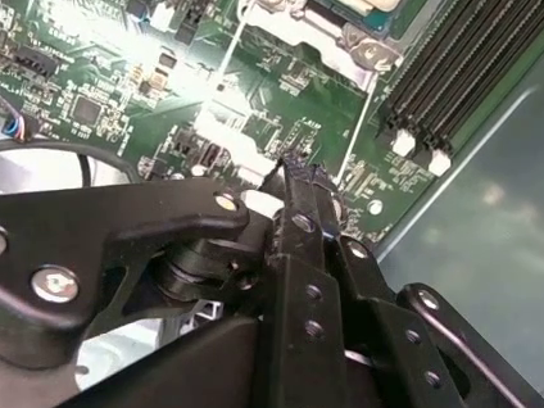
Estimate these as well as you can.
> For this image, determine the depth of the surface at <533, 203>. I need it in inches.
7.6
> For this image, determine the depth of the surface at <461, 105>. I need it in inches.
9.1
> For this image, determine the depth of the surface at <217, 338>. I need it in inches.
3.1
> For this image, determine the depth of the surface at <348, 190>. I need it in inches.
10.2
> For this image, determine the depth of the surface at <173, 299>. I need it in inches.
4.2
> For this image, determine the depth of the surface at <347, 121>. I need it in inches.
9.3
